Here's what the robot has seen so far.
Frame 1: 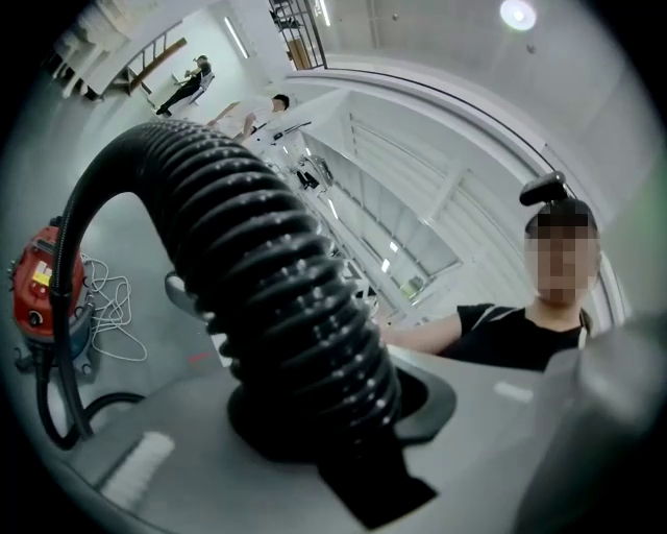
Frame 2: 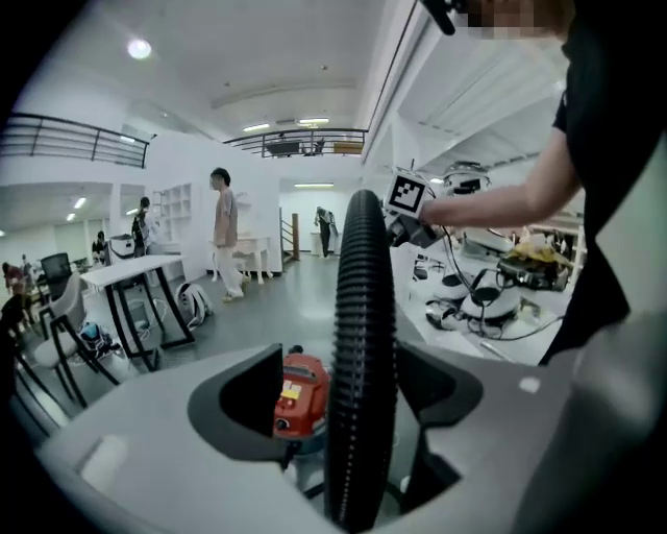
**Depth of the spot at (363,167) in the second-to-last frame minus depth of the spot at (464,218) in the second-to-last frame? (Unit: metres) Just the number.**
-0.59

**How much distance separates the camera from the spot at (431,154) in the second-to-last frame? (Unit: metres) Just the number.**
1.42

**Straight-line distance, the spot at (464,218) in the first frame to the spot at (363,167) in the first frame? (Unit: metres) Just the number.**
1.55

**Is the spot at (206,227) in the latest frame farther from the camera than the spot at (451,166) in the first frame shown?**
Yes.

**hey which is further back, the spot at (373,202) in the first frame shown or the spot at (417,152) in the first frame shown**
spot at (417,152) in the first frame shown

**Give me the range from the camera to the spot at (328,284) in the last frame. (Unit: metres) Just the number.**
2.60

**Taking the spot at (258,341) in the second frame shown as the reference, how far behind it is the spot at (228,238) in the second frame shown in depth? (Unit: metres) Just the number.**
0.42

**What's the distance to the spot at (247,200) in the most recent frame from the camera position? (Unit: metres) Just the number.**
2.55

